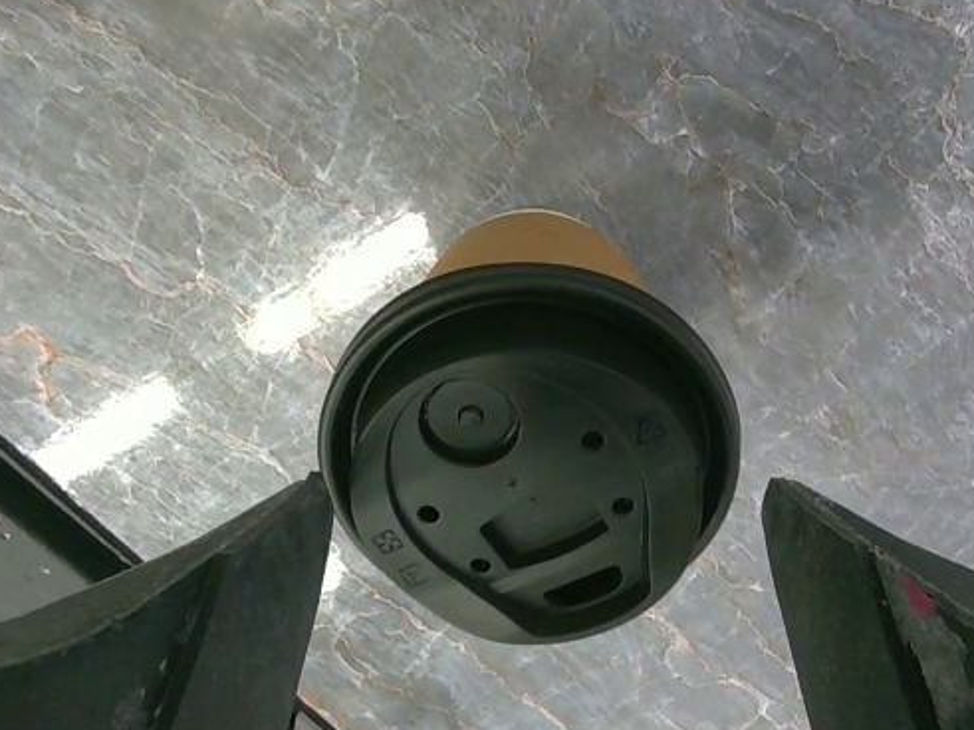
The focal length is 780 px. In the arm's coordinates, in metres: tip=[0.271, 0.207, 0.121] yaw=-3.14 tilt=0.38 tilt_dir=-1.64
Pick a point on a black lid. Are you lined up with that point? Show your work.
Black lid: pixel (530, 427)
Going straight down, the gripper lands at: (545, 484)
Offset right in the image ≈ -0.002 m
Offset up in the image ≈ 0.014 m
Image right, in the arm's axes = (cos(yaw), sin(yaw)) = (cos(-3.14), sin(-3.14)) = (-1.000, -0.002)
Image up, in the arm's axes = (-sin(yaw), cos(yaw)) = (0.002, -1.000)
Move = offset right × image right + offset up × image up = -0.002 × (-1.000, -0.002) + 0.014 × (0.002, -1.000) = (0.002, -0.014) m
New position = tip + move = (0.271, 0.207) + (0.002, -0.014) = (0.273, 0.193) m
Distance to move = √(0.002² + (-0.014)²) = 0.014 m
Lined up (within 0.02 m)? 0.014 < 0.02, so yes
